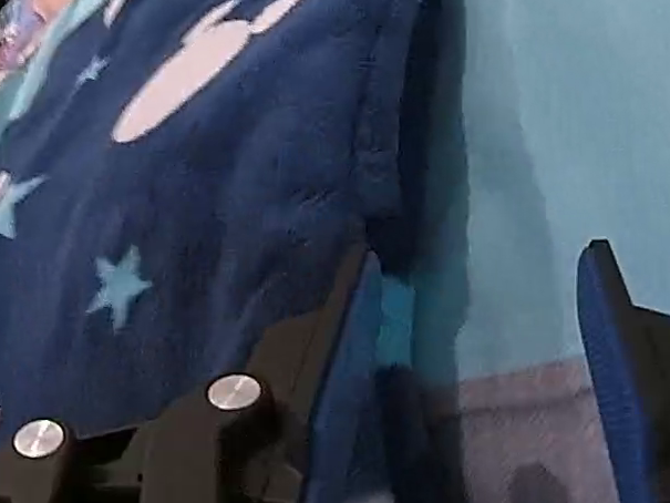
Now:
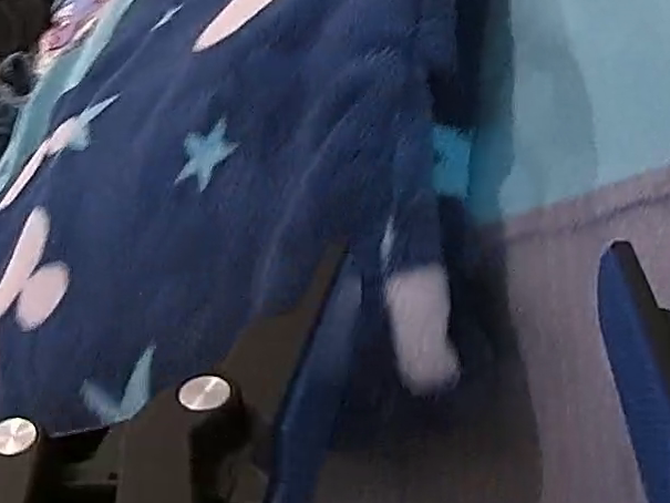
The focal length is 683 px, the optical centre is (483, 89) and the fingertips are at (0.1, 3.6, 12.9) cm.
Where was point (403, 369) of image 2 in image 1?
out of view
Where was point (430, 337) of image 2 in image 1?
out of view
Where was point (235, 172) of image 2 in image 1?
[151, 315]
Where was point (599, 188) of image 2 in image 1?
[562, 360]
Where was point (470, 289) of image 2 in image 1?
[420, 477]
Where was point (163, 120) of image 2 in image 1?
[81, 228]
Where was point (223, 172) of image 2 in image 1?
[139, 310]
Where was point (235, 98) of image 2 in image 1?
[147, 224]
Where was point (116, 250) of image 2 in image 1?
[40, 381]
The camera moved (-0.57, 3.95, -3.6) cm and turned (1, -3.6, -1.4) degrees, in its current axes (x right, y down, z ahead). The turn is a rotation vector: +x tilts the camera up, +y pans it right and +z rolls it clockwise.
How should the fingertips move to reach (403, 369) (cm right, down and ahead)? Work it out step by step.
In image 1: out of view, so can't triangulate
Depth ~ 13.7 cm
Right of the camera ~ -1.7 cm
Down from the camera ~ 6.0 cm
From the fingertips = (right, down, depth) - fingertips = (-1.7, 6.0, 13.7) - (0.1, 3.6, 12.9) = (-1.8, 2.4, 0.8) cm
Would the fingertips close on that exact spot? no
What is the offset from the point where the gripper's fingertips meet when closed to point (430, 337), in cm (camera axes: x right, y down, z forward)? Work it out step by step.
In image 1: out of view, so can't triangulate
Depth ~ 13.9 cm
Right of the camera ~ -1.1 cm
Down from the camera ~ 5.3 cm
From the fingertips = (right, down, depth) - fingertips = (-1.1, 5.3, 13.9) - (0.1, 3.6, 12.9) = (-1.2, 1.7, 1.0) cm
Would the fingertips close on that exact spot? no
